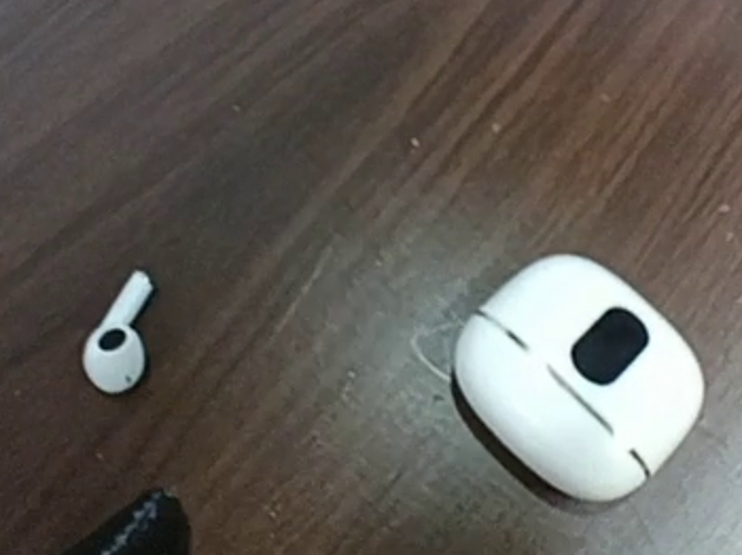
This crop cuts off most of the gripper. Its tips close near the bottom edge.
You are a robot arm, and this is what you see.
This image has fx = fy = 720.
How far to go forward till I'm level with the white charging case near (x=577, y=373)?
Around 2.0 in forward.
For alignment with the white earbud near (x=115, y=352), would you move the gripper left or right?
Going by the photo, left.
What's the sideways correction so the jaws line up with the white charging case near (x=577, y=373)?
Best guess: 0.8 in right.
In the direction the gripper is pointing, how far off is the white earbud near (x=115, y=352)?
Roughly 2.1 in.
